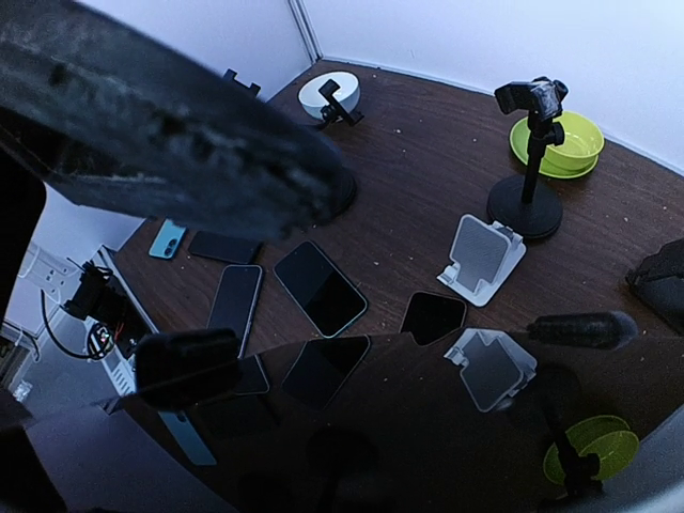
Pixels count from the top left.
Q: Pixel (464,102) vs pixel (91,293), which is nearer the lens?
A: Pixel (91,293).
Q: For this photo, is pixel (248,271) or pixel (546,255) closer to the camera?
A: Pixel (546,255).
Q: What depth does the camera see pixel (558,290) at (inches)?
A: Approx. 15.9 inches.
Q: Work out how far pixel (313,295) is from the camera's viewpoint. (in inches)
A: Approx. 19.2 inches.
